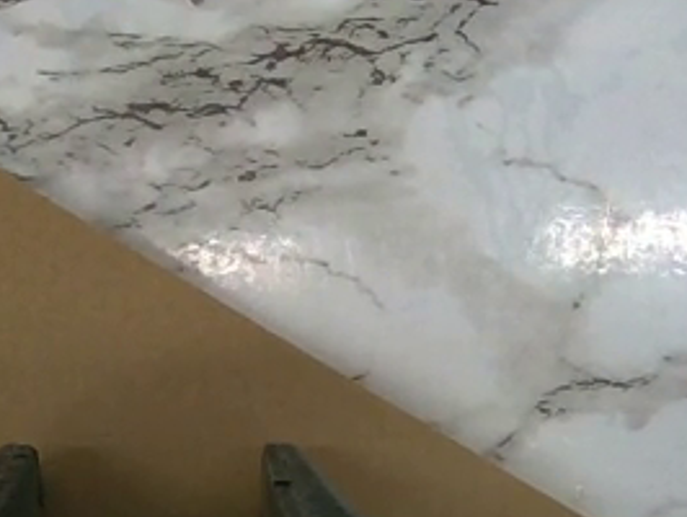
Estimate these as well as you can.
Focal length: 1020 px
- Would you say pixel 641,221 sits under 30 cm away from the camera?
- Yes.
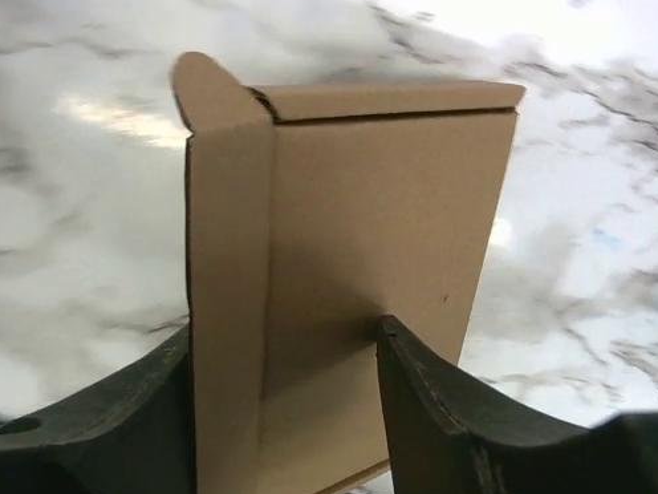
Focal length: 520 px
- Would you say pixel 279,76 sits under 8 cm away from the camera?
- No.
